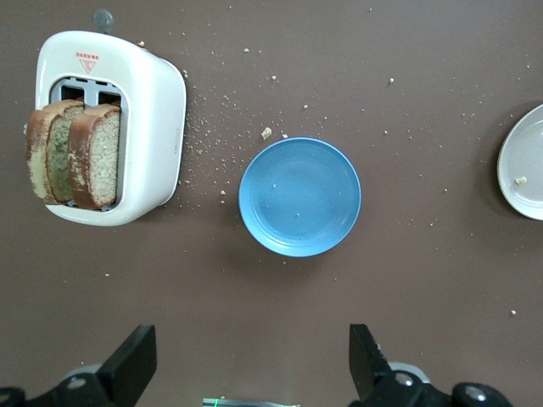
To move the slice at pixel (93,144) away from the middle of the image, do I slide it left or right? Answer in JSON.

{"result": "left"}

A scan reads the image's pixels row by row starting from the bottom. Which does it reach first, the toaster at pixel (97,68) or the slice at pixel (93,144)? Answer in JSON.

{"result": "the slice"}

